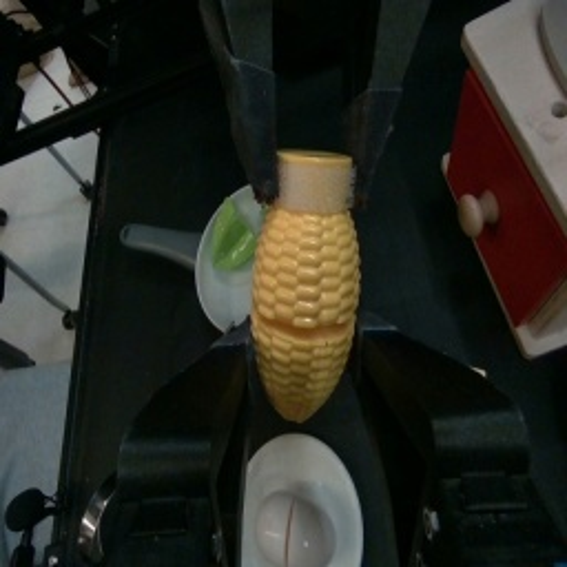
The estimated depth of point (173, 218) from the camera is 0.455 meters.
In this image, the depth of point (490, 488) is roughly 0.070 meters.
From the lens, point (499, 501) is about 0.068 meters away.
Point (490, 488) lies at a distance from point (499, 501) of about 0.002 meters.
